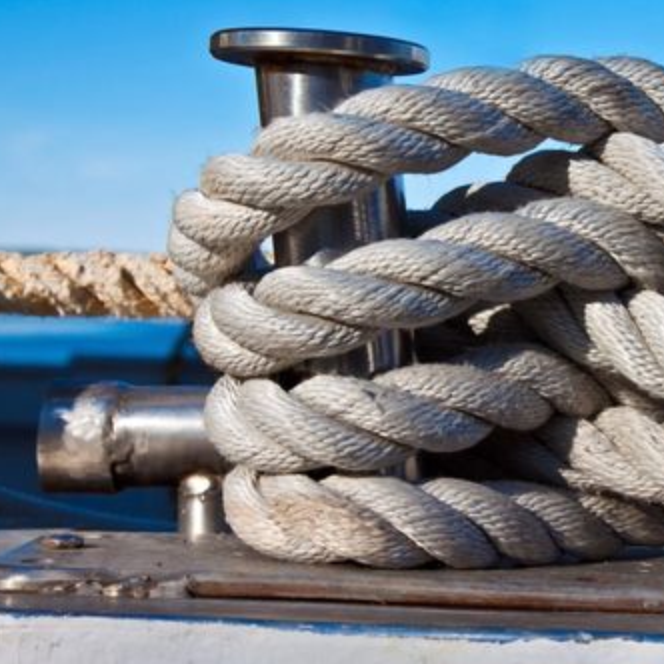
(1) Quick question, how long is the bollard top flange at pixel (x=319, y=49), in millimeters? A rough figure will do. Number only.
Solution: 98
